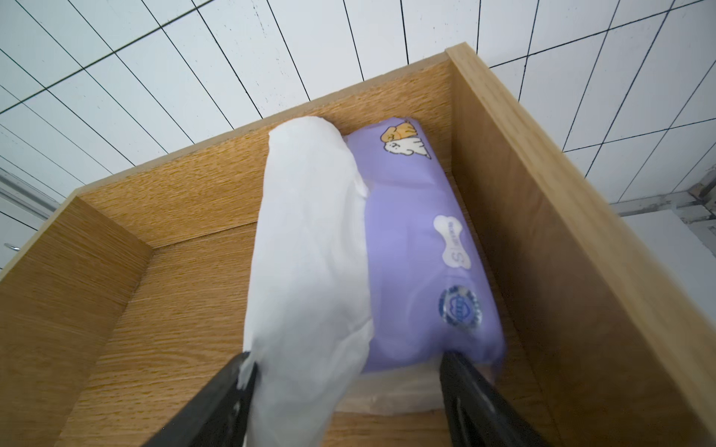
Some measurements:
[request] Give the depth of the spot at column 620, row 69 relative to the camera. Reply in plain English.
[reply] Estimated at 0.313m.
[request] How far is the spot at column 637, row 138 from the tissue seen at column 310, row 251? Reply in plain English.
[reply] Roughly 0.542m in a straight line.
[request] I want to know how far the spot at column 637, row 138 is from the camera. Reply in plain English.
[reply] 0.376m from the camera.
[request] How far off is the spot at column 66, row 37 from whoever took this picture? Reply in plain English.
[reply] The spot at column 66, row 37 sits about 0.311m away.
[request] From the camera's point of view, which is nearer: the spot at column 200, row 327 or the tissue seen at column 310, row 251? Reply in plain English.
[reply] I'd say the tissue seen at column 310, row 251.
